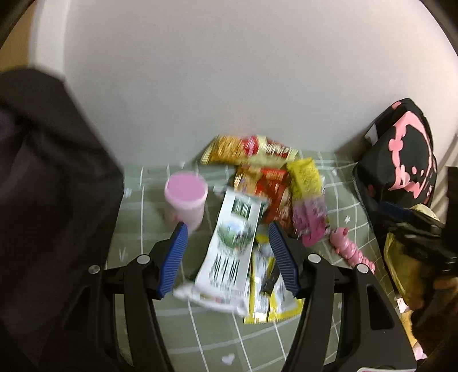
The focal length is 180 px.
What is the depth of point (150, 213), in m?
0.225
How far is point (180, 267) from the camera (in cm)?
18.7
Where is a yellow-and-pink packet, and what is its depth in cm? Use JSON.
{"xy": [309, 195], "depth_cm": 23.1}
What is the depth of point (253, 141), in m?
0.245
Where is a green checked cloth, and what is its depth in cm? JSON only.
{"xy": [172, 323], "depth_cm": 13.8}
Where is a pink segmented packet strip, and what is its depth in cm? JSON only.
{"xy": [349, 249], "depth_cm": 24.0}
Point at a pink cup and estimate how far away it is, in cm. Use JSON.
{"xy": [186, 197], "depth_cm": 18.2}
